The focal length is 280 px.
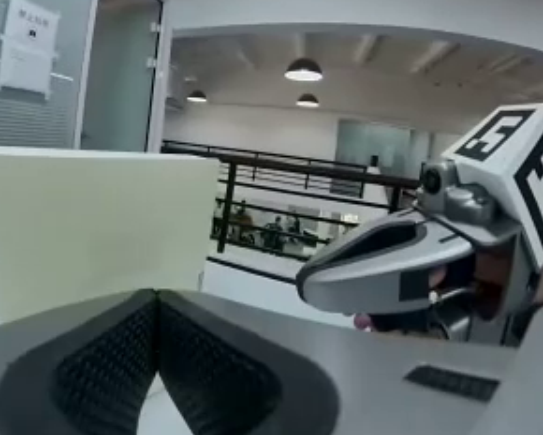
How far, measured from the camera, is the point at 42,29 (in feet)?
2.859

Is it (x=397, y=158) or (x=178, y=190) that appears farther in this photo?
(x=397, y=158)

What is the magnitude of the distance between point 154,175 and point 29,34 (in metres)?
1.397

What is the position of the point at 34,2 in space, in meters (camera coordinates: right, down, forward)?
(-1.068, -1.032, 0.772)

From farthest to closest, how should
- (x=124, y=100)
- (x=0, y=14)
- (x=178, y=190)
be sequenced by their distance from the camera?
(x=124, y=100) → (x=0, y=14) → (x=178, y=190)

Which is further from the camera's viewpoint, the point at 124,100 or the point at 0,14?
the point at 124,100

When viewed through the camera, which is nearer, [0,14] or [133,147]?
[0,14]

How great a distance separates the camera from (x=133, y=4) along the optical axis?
1619 millimetres

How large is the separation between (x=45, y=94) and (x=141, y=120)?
42.13 inches

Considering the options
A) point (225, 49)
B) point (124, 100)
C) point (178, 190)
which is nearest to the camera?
point (178, 190)

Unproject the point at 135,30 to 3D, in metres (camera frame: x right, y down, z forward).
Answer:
(-0.985, -1.481, 1.742)

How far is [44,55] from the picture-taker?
93.9 cm

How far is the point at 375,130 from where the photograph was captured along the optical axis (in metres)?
5.838

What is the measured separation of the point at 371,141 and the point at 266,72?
2.572 metres

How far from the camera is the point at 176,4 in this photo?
2022 millimetres

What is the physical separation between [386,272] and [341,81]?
5.766 metres

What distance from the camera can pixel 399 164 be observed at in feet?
19.582

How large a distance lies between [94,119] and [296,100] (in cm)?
402.6

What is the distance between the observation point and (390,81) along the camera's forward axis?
16.931ft

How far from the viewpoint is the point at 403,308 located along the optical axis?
162mm

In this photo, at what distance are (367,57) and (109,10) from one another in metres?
4.605

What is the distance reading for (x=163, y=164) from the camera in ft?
0.851

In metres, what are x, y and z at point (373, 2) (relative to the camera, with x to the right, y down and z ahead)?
(0.914, -1.541, 1.893)
